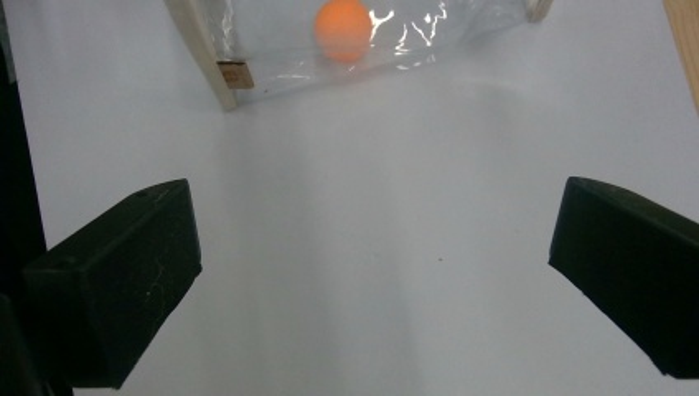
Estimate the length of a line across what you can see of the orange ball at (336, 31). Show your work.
Actual span ≈ 4.3 cm
Edges: (315, 31), (371, 31)
Span in the image = 371 - 315 = 56 px
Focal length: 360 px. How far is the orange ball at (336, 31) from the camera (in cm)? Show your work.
Distance from the camera = focal length * actual span / span in the image = 360 * 4.3 / 56 = 27.6 cm
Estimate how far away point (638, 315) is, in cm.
6.9
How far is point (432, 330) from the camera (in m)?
0.259
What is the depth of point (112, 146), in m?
0.278
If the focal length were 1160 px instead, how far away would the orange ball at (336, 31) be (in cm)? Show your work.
Distance from the camera = focal length * actual span / span in the image = 1160 * 4.3 / 56 = 89.1 cm
